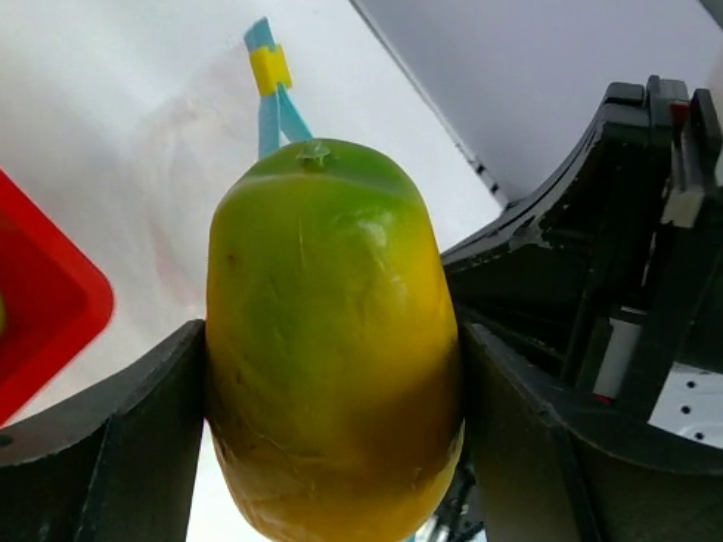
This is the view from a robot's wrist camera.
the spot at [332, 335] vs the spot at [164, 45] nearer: spot at [332, 335]
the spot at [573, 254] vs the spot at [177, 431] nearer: spot at [177, 431]
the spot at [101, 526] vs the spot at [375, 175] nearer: spot at [101, 526]
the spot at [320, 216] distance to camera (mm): 107
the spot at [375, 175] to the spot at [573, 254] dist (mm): 85
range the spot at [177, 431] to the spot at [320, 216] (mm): 51
